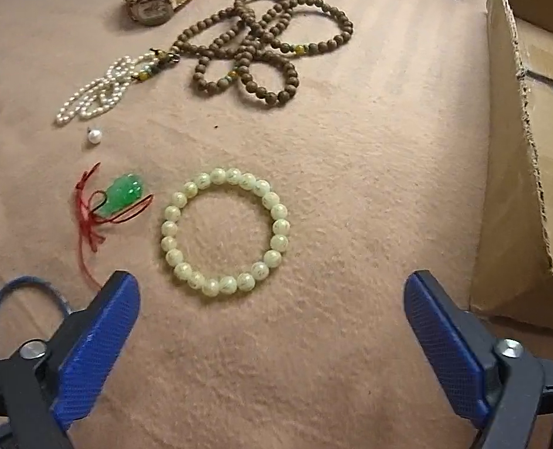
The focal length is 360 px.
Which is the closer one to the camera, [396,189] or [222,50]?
[396,189]

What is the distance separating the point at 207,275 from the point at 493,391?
12.1 centimetres

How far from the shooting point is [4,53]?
245mm

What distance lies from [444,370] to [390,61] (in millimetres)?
183

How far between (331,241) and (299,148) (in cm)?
5.1

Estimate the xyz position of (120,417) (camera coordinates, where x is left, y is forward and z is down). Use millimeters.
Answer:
(66, 131, 87)

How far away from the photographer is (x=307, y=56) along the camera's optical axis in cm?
20.4

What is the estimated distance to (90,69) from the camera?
21.9 centimetres

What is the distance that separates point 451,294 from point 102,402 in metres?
0.160

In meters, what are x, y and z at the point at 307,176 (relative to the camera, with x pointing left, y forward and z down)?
(-0.015, 0.170, -0.023)

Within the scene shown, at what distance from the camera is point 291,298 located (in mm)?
148

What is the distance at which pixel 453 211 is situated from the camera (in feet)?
0.514

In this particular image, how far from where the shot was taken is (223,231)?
162 mm

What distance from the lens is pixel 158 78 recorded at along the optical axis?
206 mm

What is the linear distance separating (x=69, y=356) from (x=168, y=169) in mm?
123

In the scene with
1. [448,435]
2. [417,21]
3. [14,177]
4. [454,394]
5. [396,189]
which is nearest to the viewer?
[454,394]

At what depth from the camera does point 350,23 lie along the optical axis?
211 millimetres

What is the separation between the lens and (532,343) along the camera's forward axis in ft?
0.421

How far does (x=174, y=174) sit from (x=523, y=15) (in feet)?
0.950

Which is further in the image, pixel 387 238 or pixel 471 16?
pixel 471 16

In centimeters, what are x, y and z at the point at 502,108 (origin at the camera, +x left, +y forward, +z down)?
(-10.8, 14.0, -5.1)

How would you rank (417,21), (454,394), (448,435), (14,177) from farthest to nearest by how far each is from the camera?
(417,21)
(14,177)
(448,435)
(454,394)
